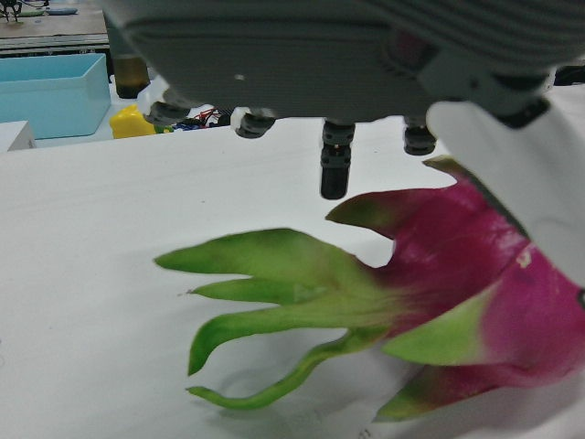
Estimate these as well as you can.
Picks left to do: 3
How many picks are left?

There are 3 picks left to do.

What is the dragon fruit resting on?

On the white table.

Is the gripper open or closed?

It looks open.

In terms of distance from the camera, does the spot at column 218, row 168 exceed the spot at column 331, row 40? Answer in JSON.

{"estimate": true}

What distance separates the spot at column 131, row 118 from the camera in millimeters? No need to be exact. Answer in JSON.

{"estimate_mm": 676}

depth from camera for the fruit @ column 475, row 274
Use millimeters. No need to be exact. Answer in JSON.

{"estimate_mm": 176}

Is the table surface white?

Yes, the table surface is white.

